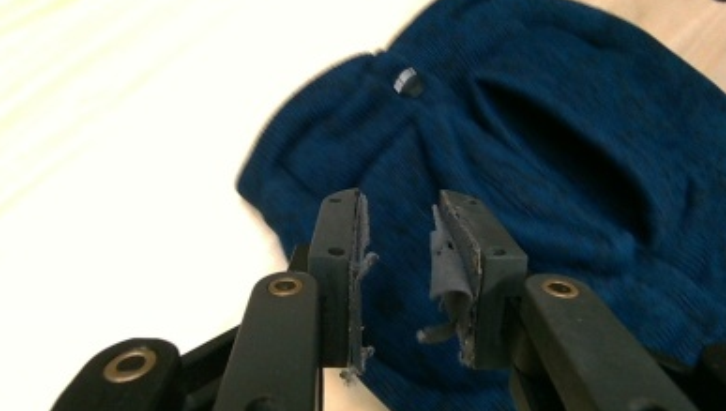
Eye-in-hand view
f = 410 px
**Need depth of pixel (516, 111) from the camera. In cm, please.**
16.9cm

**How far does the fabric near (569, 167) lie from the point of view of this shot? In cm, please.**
16.5cm

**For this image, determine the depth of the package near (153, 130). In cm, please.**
I can't see the package here.

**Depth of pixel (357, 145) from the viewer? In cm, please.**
16.2cm

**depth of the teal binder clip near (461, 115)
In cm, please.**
I can't spot any teal binder clip.

